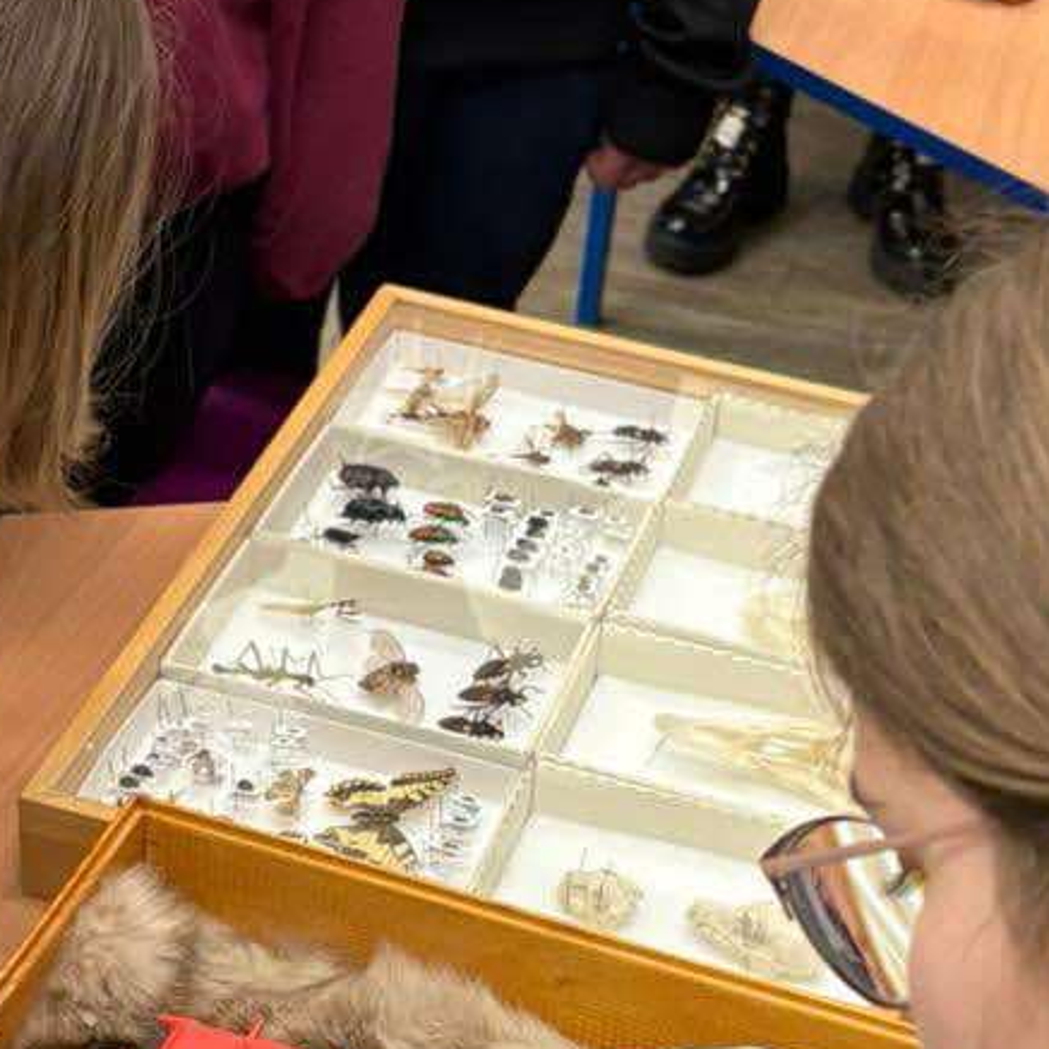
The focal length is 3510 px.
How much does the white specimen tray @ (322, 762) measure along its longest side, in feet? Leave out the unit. 0.6
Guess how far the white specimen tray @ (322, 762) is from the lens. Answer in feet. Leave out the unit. 5.1
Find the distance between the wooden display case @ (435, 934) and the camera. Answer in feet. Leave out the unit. 4.6
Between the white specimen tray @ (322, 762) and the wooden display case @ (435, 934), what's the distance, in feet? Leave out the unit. 0.5
